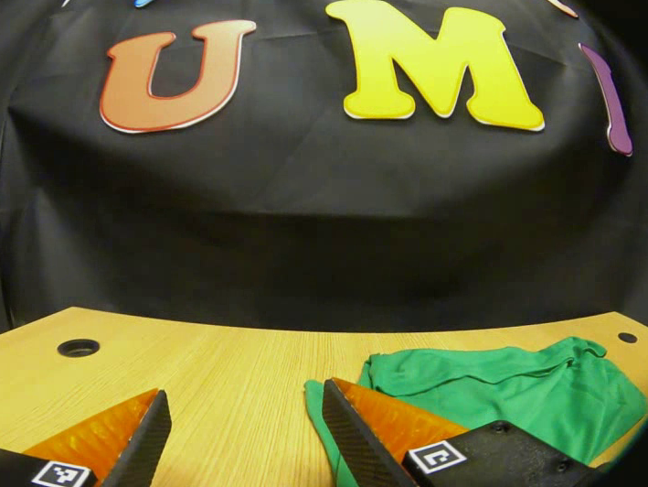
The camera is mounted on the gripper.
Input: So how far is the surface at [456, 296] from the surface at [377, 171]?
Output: 22.1cm
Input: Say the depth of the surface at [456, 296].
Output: 38.3cm
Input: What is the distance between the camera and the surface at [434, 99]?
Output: 36.8cm
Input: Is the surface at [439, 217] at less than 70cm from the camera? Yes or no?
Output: yes
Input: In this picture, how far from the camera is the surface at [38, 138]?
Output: 31.2cm
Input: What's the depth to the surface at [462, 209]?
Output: 37.8cm
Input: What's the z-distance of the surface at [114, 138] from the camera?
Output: 34.9cm
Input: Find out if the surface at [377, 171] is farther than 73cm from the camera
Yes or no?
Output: no
